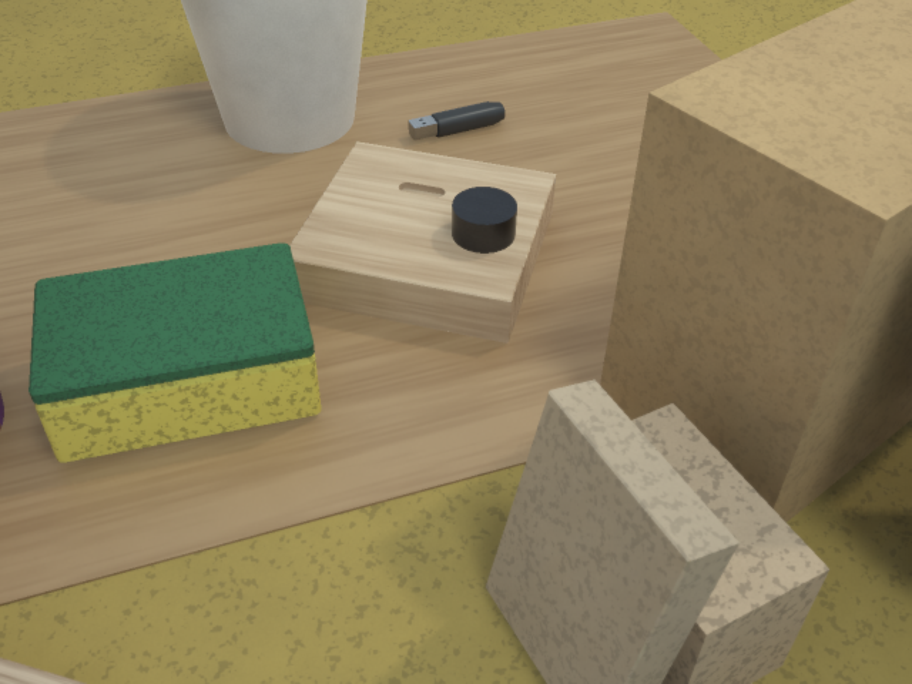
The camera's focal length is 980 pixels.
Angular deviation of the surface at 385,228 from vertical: 90 deg
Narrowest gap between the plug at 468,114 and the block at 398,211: 36 millimeters
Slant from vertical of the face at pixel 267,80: 9 deg
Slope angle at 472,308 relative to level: 90 deg
